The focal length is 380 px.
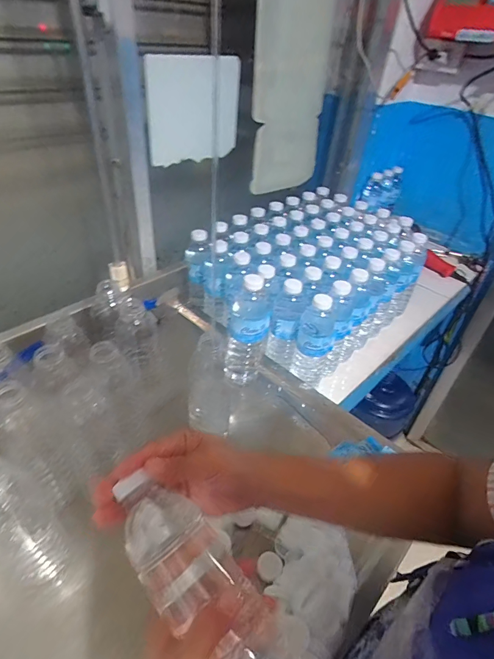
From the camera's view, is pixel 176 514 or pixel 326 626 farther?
pixel 326 626

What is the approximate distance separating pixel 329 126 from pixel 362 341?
0.63 meters

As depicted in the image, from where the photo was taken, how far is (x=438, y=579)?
27.6 cm

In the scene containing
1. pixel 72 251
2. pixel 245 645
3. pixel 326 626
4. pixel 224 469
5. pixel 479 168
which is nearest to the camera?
pixel 245 645

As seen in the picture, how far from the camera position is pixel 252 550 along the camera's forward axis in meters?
0.47

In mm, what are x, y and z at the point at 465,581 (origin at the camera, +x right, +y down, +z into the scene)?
(151, 175, 262)

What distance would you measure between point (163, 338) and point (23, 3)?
2.034ft

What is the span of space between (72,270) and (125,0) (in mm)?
427

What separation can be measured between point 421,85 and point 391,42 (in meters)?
0.18

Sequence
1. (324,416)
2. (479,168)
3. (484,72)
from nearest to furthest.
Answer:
(324,416)
(484,72)
(479,168)

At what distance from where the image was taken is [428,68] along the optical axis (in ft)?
3.33

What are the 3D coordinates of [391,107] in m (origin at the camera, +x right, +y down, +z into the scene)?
(0.399, -0.611, 1.040)

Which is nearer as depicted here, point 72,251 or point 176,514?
point 176,514

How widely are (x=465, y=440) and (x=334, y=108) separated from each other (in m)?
1.44

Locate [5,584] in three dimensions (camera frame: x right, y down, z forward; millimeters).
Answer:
(-301, 317, 470)

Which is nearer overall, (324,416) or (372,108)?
(324,416)

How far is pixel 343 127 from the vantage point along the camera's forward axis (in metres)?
1.06

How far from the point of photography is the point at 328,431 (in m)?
0.62

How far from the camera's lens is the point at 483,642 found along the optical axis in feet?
0.70

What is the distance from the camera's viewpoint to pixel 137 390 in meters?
0.61

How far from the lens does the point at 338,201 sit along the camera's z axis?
0.97 meters

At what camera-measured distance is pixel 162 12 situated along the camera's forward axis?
0.77 meters

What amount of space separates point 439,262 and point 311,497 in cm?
96.4
